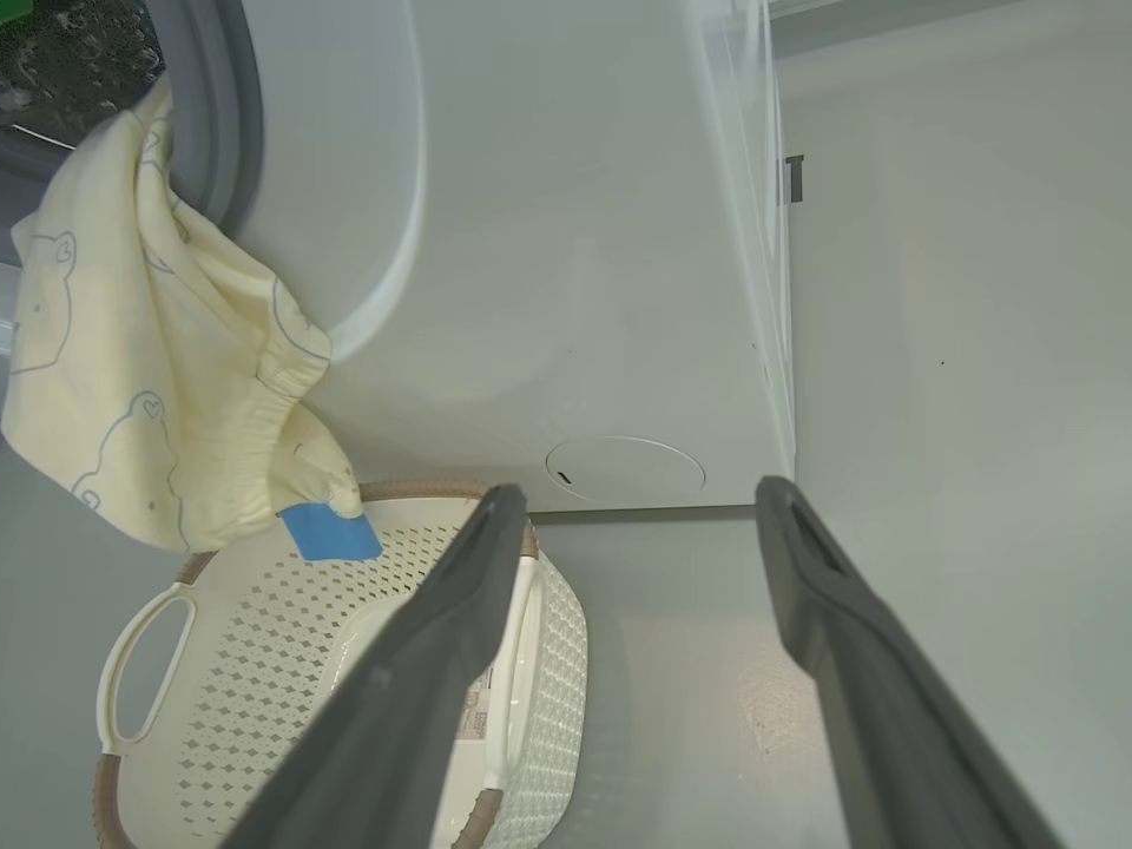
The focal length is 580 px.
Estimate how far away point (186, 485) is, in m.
0.257
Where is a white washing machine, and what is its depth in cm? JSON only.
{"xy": [573, 296], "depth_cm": 24.8}
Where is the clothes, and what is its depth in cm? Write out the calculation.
Position in the image: (149, 388)
Edges: (47, 190), (255, 532)
Size in pixels = √((255 - 47)² + (532 - 190)²) = 400 px
Real size ≈ 17.7 cm
Distance = focal length × real size / size in pixels = 580 × 17.7 / 400 = 25.7 cm
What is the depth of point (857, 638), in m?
0.075
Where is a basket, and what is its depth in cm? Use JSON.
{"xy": [241, 709], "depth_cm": 42.1}
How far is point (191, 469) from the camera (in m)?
0.261
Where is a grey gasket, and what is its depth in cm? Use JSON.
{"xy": [224, 105], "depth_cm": 21.4}
